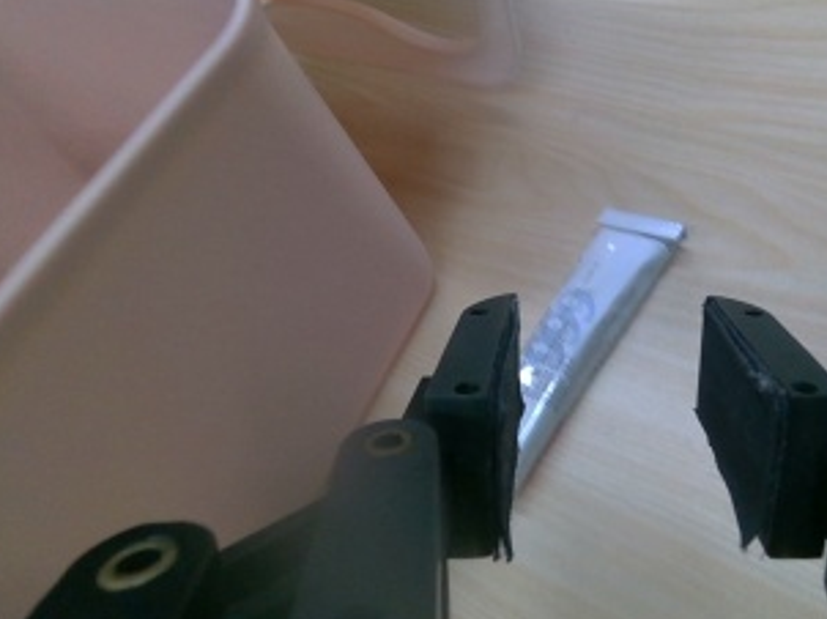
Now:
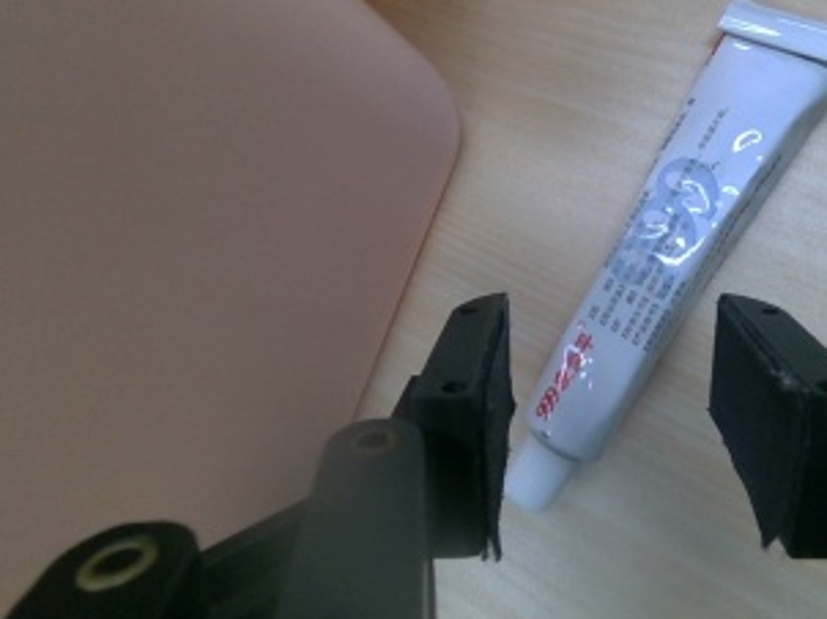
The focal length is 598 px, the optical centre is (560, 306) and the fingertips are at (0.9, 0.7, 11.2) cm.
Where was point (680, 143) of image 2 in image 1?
[571, 280]
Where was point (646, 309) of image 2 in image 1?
[549, 381]
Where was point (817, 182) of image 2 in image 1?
[664, 310]
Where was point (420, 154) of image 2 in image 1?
[404, 287]
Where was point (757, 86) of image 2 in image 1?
[618, 249]
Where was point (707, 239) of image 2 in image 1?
[588, 336]
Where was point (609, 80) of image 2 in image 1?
[532, 254]
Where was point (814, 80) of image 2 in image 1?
[652, 247]
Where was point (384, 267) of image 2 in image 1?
[368, 360]
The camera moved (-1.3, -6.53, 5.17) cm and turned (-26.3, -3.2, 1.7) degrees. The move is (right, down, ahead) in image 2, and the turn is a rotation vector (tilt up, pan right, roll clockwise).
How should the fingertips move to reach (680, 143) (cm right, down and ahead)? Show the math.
Same point in image 1: (571, 280)
Lens distortion: small
With the camera's turn undone = (571, 280) rotated by (26.3, 3.2, -1.7) degrees = (604, -24)
Parallax in y = -24 - 143 = -167 px
Pixels from centre = -24 - 306 = -330 px
Depth = (focal length * move down - pixels from centre * move ahead) / parallax = (598 * (-6.53) - (-330) * 5.17) / (-167) = (-3904.94 - (-1706.1)) / (-167) = -2198.84 / (-167) = 13.2 cm
Right of the camera = (x - centre x) * depth / focal length = (680 - 560) * 13.2 / 598 = 2.6 cm
Down from the camera = (y - centre y) * depth / focal length = (143 - 306) * 13.2 / 598 = -3.6 cm
From the fingertips = (right, down, depth) - fingertips = (2.6, -3.6, 13.2) - (0.9, 0.7, 11.2) = (1.7, -4.3, 2.0) cm
Would the fingertips close on that exact spot? no
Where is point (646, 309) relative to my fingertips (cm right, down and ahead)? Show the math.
Same point in image 1: (549, 381)
Lens distortion: small
With the camera's turn undone = (549, 381) rotated by (26.3, 3.2, -1.7) degrees = (581, 98)
Parallax in y = 98 - 309 = -211 px
Pixels from centre = 98 - 306 = -208 px
Depth = (focal length * move down - pixels from centre * move ahead) / parallax = (598 * (-6.53) - (-208) * 5.17) / (-211) = (-3904.94 - (-1075.36)) / (-211) = -2829.58 / (-211) = 13.4 cm
Right of the camera = (x - centre x) * depth / focal length = (646 - 560) * 13.4 / 598 = 1.9 cm
Down from the camera = (y - centre y) * depth / focal length = (309 - 306) * 13.4 / 598 = 0.1 cm
From the fingertips = (right, down, depth) - fingertips = (1.9, 0.1, 13.4) - (0.9, 0.7, 11.2) = (1.0, -0.6, 2.2) cm
Would the fingertips close on that exact spot? no
